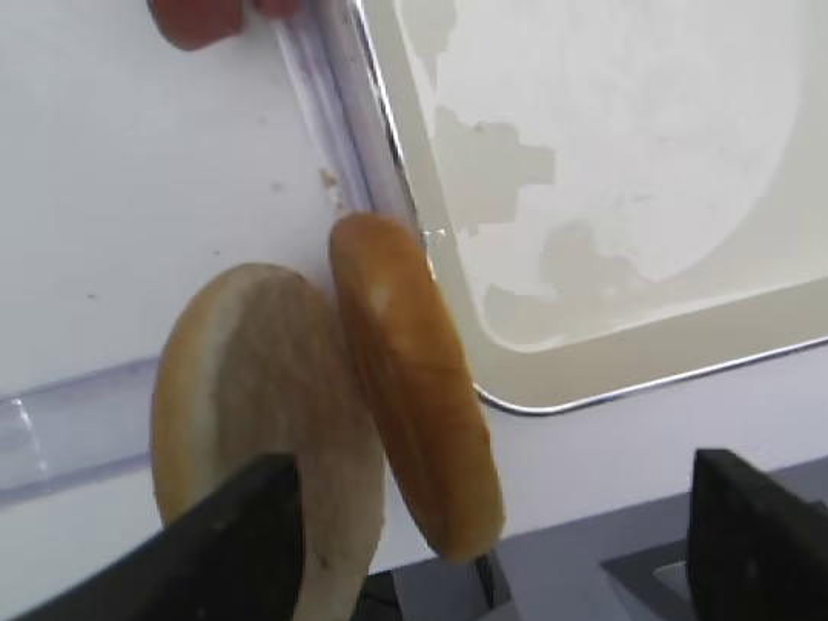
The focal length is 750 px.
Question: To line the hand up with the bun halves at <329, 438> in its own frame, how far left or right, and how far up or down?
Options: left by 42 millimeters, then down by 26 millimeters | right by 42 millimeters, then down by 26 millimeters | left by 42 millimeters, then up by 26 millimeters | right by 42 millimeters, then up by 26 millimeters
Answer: left by 42 millimeters, then down by 26 millimeters

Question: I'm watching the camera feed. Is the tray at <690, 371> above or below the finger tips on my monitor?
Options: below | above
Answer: above

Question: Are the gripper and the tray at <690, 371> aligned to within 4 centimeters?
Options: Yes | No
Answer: No

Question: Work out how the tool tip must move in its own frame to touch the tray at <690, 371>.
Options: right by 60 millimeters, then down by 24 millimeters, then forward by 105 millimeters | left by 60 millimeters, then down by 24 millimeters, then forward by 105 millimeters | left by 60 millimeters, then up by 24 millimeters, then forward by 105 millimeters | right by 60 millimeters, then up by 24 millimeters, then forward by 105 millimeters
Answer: right by 60 millimeters, then down by 24 millimeters, then forward by 105 millimeters

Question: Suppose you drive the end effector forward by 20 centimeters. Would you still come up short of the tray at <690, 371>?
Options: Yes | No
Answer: No

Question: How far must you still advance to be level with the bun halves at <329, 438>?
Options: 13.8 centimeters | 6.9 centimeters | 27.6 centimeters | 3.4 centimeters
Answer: 6.9 centimeters

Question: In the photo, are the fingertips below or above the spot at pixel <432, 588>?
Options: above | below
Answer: above

